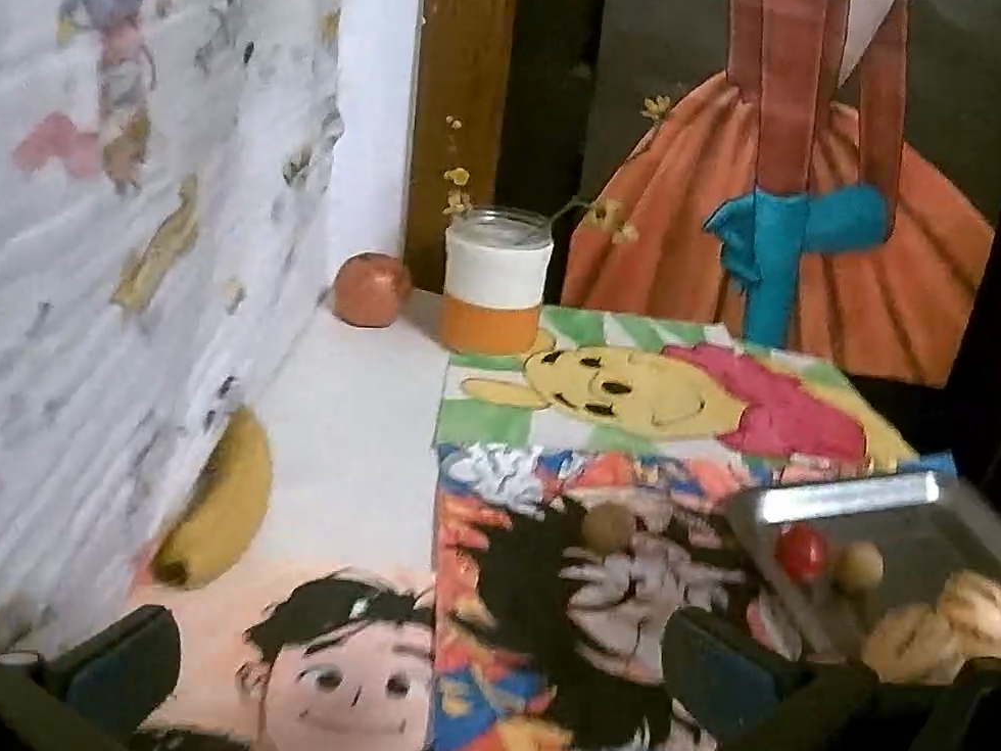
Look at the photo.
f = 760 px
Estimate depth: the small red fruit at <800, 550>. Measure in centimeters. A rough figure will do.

approximately 36 centimeters

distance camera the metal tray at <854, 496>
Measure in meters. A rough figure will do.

approximately 0.43 meters

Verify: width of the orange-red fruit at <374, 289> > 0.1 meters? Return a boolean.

false

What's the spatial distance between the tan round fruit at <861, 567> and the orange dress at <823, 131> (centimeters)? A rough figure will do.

approximately 65 centimeters

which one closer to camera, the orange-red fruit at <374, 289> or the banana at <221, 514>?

the banana

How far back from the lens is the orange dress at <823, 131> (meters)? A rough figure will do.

approximately 0.77 meters

